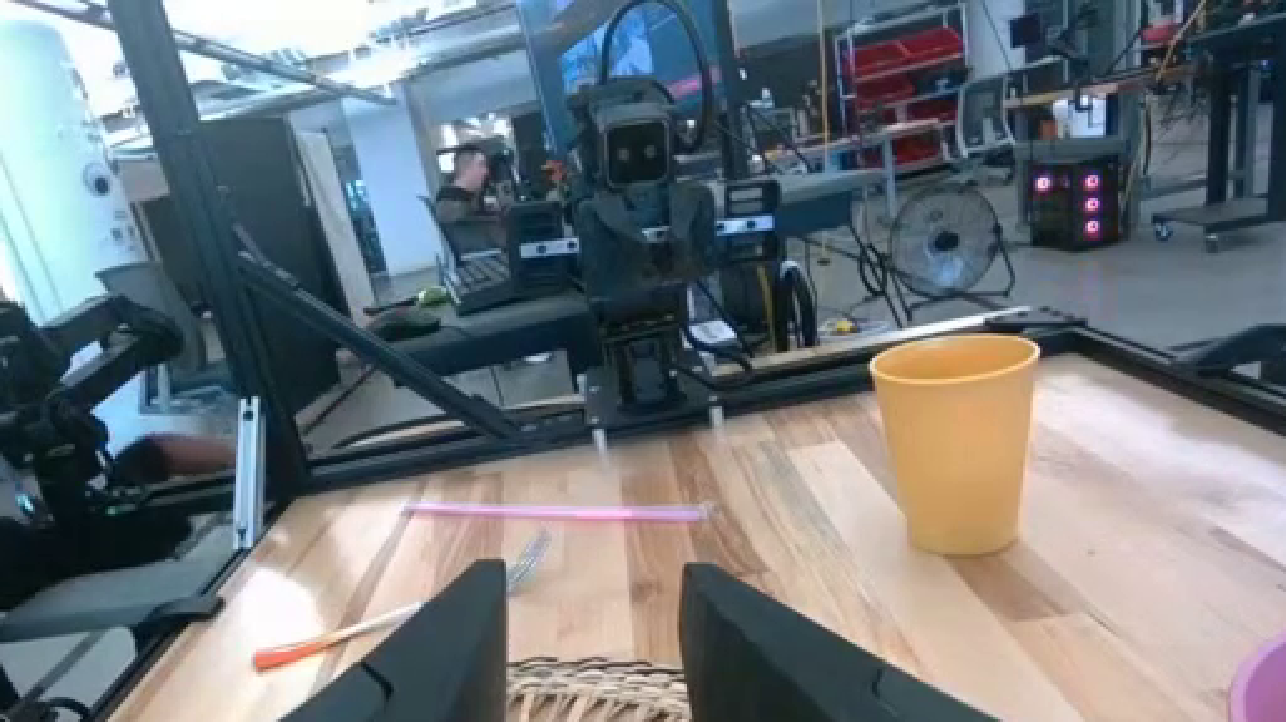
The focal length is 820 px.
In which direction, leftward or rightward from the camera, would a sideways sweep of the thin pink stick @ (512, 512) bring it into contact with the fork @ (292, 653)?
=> Leftward.
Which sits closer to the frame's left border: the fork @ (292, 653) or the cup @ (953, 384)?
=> The fork.
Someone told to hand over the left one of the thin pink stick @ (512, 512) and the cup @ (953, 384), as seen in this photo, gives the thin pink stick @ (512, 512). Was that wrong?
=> No.
